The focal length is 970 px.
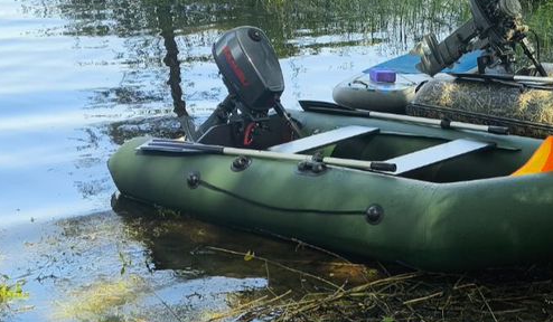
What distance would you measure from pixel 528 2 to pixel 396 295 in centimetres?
670

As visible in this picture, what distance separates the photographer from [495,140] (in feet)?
15.8

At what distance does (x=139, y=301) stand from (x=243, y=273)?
51 cm

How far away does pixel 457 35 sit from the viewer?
6218 mm

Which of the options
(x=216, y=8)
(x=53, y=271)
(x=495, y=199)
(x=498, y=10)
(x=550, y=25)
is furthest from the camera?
(x=216, y=8)

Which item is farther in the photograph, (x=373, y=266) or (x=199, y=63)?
(x=199, y=63)

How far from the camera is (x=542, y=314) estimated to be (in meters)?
3.75

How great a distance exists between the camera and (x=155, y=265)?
4655 mm

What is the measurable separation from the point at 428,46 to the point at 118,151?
7.50ft

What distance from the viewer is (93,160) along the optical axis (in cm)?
635

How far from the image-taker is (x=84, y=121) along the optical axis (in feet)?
23.8

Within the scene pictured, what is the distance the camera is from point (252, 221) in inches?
187

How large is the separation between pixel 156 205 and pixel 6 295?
1145 millimetres

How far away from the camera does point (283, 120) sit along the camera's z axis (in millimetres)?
5345

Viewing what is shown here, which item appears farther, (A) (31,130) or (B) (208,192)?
(A) (31,130)

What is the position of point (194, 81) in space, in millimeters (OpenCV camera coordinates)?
(-709, -690, 8363)

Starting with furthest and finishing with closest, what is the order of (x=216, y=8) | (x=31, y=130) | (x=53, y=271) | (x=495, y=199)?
(x=216, y=8)
(x=31, y=130)
(x=53, y=271)
(x=495, y=199)

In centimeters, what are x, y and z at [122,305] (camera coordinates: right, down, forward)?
(-66, 62, 421)

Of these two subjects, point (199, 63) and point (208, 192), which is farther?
point (199, 63)

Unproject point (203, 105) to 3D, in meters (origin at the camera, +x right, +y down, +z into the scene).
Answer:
(-0.57, -0.43, 7.51)

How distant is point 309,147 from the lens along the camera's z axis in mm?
4989

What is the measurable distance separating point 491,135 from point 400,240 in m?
1.06

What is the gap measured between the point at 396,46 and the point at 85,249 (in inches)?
209
